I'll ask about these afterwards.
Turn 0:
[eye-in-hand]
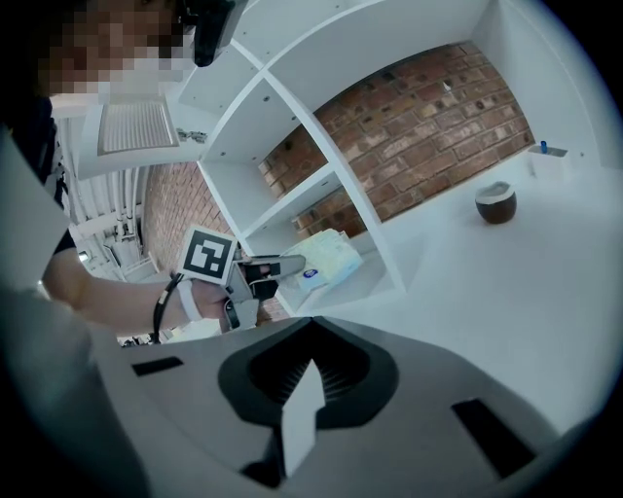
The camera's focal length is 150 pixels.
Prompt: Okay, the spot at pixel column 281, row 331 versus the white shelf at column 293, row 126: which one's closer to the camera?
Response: spot at pixel column 281, row 331

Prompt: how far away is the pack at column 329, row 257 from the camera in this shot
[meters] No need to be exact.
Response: 0.27

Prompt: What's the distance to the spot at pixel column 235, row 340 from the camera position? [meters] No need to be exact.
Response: 0.06

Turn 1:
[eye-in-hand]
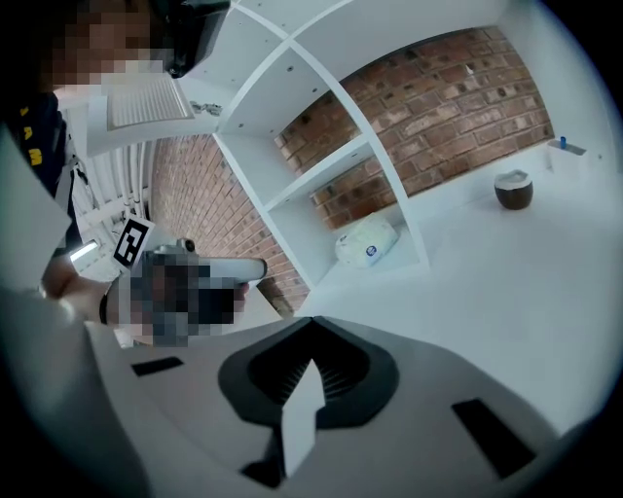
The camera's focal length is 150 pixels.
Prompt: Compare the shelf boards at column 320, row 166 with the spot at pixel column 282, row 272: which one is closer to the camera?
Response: shelf boards at column 320, row 166

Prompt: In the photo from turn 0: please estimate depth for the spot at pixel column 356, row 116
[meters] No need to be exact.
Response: 0.40

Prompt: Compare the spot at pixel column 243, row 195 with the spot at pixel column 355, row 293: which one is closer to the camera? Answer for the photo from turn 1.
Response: spot at pixel column 355, row 293

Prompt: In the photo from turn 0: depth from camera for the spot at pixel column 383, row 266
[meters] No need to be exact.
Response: 0.34

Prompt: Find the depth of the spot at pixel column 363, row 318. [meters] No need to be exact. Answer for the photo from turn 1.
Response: 0.23

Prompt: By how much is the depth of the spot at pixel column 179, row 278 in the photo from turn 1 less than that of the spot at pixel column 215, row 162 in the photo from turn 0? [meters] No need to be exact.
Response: 0.24

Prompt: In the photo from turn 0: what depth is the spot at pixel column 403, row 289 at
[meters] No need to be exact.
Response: 0.23

